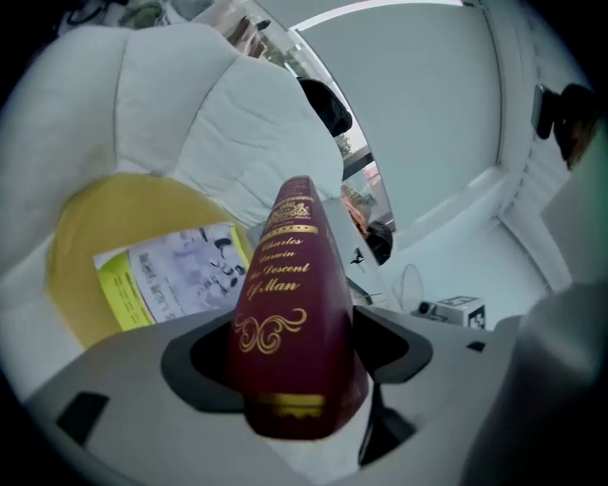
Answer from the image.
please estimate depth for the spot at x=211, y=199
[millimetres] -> approx. 327 mm
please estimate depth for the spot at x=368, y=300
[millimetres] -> approx. 1937 mm
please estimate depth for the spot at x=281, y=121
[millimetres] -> approx. 281 mm
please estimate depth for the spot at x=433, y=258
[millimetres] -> approx. 1397 mm
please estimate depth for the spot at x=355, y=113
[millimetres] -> approx. 581 mm
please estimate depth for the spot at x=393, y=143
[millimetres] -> approx. 705 mm
